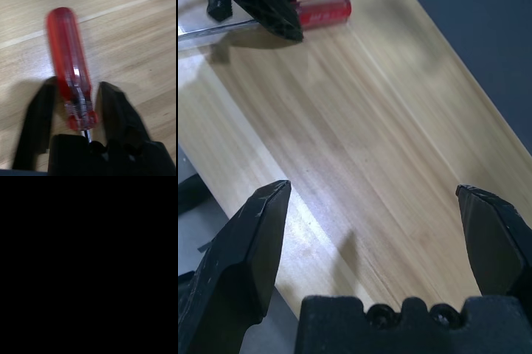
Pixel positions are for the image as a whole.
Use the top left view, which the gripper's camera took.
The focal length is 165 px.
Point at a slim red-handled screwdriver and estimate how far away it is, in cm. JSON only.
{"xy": [71, 82], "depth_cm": 10.5}
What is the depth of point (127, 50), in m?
0.127
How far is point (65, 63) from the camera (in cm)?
10.6
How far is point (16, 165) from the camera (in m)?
0.060
